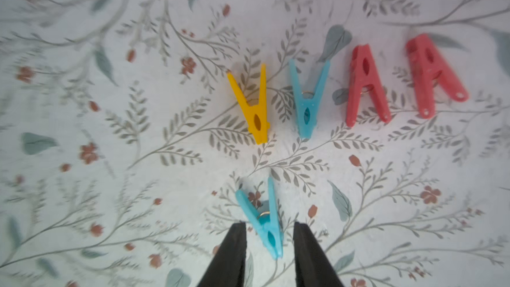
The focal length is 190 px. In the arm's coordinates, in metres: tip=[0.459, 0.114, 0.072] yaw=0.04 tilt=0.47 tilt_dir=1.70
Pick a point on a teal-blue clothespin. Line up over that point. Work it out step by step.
Teal-blue clothespin: at (264, 219)
Spot straight below the gripper: (273, 193)
Error right in the picture ≈ -0.008 m
Error up in the picture ≈ -0.019 m
Picture right, in the arm's axes = (cos(yaw), sin(yaw)) = (cos(0.04), sin(0.04)) = (0.999, 0.040)
Picture up, in the arm's axes = (-sin(yaw), cos(yaw)) = (-0.040, 0.999)
Move = error right × picture right + error up × picture up = -0.008 × (0.999, 0.040) + (-0.019) × (-0.040, 0.999) = (-0.007, -0.019) m
New position = tip + move = (0.459, 0.114) + (-0.007, -0.019) = (0.452, 0.095) m
Length of the move = √((-0.007)² + (-0.019)²) = 0.02025 m
Lined up already (within 0.02 m)? 0.02025 ≥ 0.02, so no
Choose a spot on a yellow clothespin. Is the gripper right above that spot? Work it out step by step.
Yellow clothespin: at (254, 105)
Spot straight below the gripper: (273, 193)
Error right in the picture ≈ -0.015 m
Error up in the picture ≈ 0.066 m
Picture right, in the arm's axes = (cos(yaw), sin(yaw)) = (cos(0.04), sin(0.04)) = (0.999, 0.040)
Picture up, in the arm's axes = (-sin(yaw), cos(yaw)) = (-0.040, 0.999)
Move = error right × picture right + error up × picture up = -0.015 × (0.999, 0.040) + 0.066 × (-0.040, 0.999) = (-0.018, 0.065) m
New position = tip + move = (0.459, 0.114) + (-0.018, 0.065) = (0.441, 0.179) m
Length of the move = √((-0.018)² + 0.065²) = 0.067 m
Lined up (within 0.02 m)? 0.067 ≥ 0.02, so no
